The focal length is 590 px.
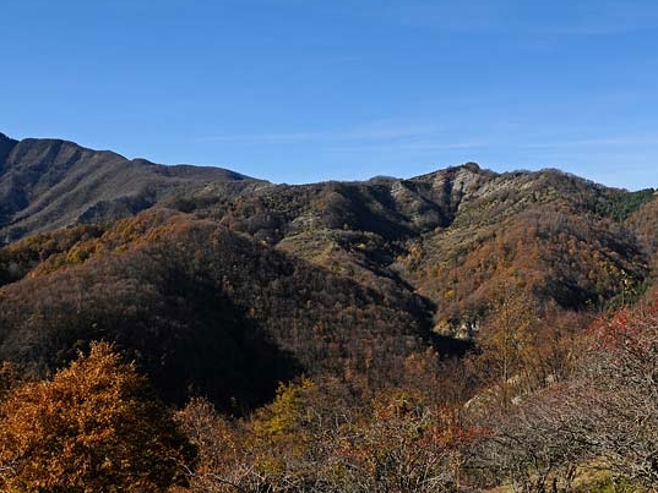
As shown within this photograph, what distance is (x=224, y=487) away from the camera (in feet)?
38.7

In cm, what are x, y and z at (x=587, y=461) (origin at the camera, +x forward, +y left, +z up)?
(1182, -541, -451)

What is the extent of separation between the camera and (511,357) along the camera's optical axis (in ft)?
251

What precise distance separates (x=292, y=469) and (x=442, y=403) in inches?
1531

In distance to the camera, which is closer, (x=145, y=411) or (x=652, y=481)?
(x=652, y=481)

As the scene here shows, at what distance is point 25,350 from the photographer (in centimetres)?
7096

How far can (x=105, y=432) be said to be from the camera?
773 inches

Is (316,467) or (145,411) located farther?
(145,411)

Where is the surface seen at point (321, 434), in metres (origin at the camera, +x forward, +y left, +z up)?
(16.65, 0.19, -5.38)

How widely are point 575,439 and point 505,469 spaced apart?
5744 mm

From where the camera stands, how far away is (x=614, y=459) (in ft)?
28.9

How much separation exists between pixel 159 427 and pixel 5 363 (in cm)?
4595

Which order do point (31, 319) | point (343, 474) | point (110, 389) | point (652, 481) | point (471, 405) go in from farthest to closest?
point (31, 319) > point (471, 405) > point (110, 389) > point (343, 474) > point (652, 481)

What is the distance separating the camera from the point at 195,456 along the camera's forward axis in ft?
80.1

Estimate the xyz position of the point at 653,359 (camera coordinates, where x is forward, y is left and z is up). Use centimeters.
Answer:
(824, -474, -164)

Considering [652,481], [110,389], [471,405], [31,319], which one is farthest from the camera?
[31,319]

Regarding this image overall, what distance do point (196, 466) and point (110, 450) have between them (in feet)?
15.7

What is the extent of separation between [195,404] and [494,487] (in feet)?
121

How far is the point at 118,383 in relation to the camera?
22739 mm

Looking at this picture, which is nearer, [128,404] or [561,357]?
[128,404]

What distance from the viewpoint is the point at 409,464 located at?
943 centimetres

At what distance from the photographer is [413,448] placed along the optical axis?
10727mm

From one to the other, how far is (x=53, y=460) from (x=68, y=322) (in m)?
64.1
